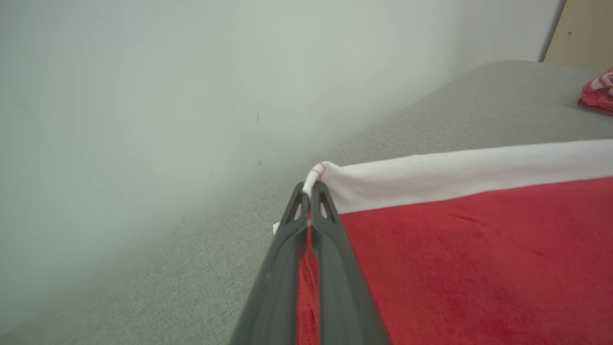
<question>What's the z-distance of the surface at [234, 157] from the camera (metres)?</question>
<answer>Around 0.425 m</answer>
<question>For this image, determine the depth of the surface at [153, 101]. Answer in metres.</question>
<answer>Around 0.315 m</answer>
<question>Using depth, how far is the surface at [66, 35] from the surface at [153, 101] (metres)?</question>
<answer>Around 0.108 m</answer>
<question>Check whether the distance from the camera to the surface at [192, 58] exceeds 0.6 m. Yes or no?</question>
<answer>No</answer>
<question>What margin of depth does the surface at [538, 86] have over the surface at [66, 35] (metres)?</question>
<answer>Around 0.098 m</answer>
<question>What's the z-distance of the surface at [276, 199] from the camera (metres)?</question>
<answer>Around 0.223 m</answer>
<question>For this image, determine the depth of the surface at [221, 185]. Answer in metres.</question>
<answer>Around 0.438 m</answer>
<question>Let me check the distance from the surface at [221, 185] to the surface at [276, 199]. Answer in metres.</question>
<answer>Around 0.251 m</answer>
